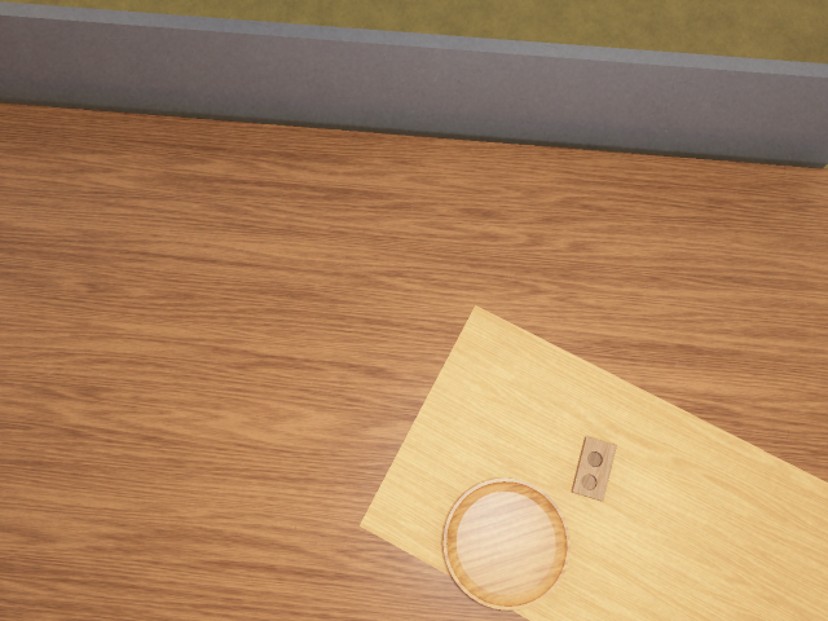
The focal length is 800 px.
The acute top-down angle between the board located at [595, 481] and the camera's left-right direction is 73 degrees.
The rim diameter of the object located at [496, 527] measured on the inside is 16 cm.
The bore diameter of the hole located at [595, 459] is 2 cm.
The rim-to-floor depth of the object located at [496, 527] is 1 cm.
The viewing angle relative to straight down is 13 degrees.
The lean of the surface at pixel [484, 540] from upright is 90 degrees.
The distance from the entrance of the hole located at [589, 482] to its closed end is 1 cm.
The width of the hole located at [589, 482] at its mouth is 2 cm.
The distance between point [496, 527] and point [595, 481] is 15 cm.
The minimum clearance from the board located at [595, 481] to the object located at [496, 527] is 3 cm.
